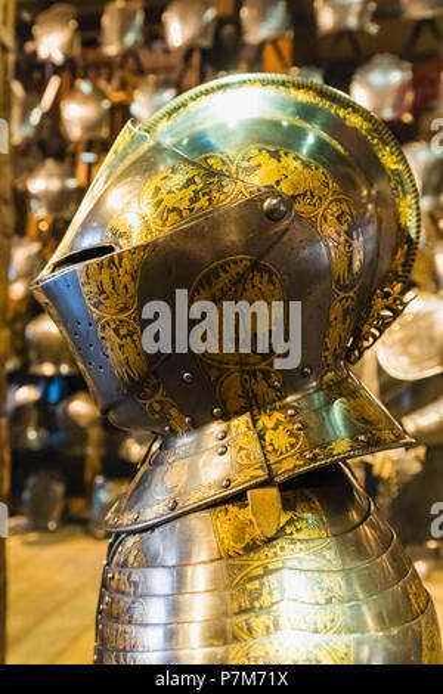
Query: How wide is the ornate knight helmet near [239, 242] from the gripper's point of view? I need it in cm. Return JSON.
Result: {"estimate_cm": 26.8}
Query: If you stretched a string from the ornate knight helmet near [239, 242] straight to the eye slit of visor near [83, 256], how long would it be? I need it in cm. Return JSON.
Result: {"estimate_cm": 13.8}
